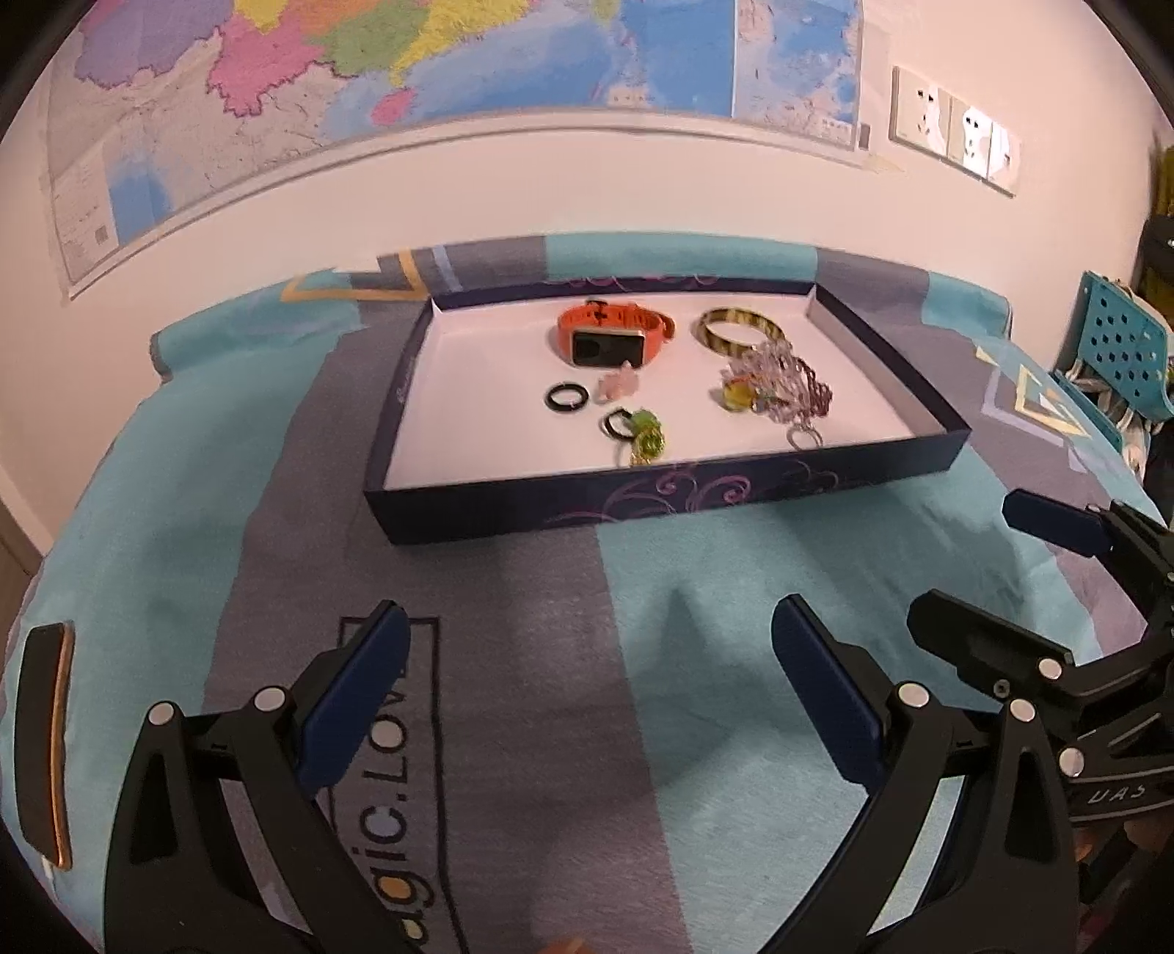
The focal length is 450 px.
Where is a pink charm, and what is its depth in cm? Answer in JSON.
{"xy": [621, 382], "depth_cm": 23.8}
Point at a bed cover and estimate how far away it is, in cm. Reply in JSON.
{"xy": [605, 759], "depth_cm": 11.6}
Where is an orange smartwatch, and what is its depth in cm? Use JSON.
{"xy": [596, 332], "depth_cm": 24.3}
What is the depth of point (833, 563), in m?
0.164
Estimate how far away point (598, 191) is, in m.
0.320
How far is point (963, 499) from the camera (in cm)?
18.5
